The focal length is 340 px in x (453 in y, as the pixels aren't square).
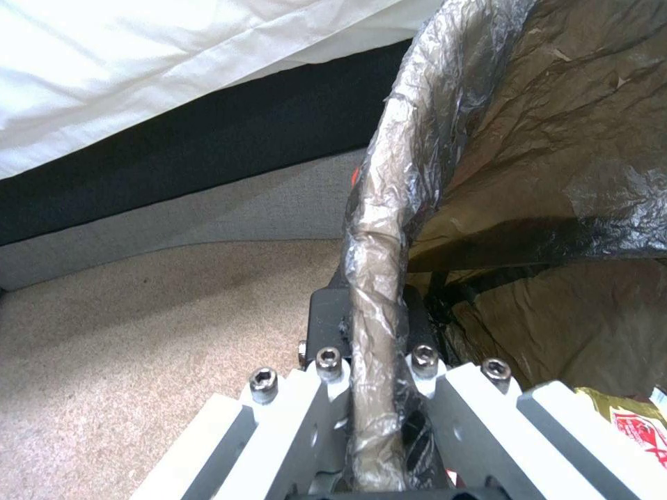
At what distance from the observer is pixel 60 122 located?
417mm

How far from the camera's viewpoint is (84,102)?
0.40 meters

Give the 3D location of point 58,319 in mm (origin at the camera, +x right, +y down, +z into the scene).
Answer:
(-602, 114, 737)

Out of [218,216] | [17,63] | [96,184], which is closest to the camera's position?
[17,63]

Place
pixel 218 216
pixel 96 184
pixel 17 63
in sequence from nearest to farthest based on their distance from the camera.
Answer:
pixel 17 63 → pixel 96 184 → pixel 218 216

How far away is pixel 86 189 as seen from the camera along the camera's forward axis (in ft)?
1.72

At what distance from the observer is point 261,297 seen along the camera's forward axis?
731 mm

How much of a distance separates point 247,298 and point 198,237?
177 millimetres

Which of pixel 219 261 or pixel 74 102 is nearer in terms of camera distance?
pixel 74 102

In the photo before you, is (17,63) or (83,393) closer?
(17,63)

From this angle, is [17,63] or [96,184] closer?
[17,63]

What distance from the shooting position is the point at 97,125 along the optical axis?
1.417ft

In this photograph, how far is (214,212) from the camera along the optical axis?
74.8cm

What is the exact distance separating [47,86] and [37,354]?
523mm

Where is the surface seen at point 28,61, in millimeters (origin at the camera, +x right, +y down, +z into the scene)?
(-329, -152, 365)

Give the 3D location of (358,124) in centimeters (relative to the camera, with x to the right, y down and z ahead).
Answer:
(4.2, -16.2, 58.6)

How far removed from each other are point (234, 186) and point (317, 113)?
22.8cm

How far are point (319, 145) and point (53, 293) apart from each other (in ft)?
2.22

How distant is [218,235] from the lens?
0.79 metres

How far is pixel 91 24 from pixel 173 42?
0.08 meters

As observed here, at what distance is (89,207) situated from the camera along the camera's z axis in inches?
21.50

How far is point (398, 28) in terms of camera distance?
1.568 feet

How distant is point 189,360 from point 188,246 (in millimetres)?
228
